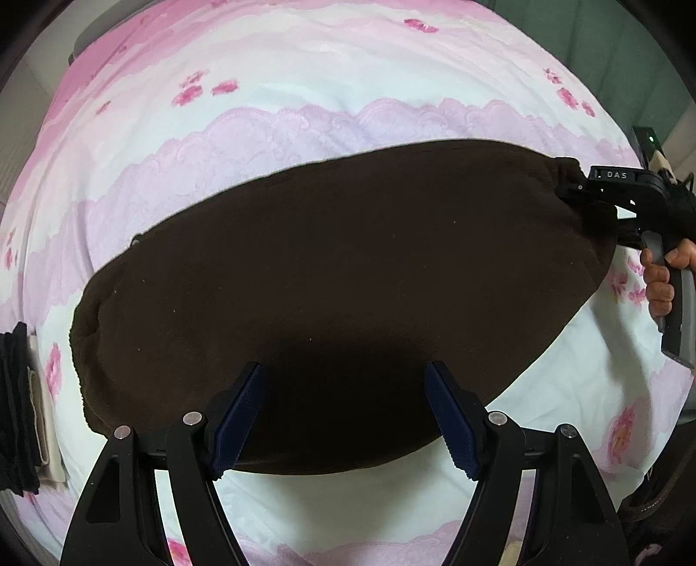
3D dist the spot at pixel (448, 463) to the spot at pixel (400, 289) (centimetres):
13.8
distance from camera to the spot at pixel (239, 324) (centimetres):
13.6
the bedspread at (305, 87) or the spot at pixel (478, 359) farther away:
bedspread at (305, 87)
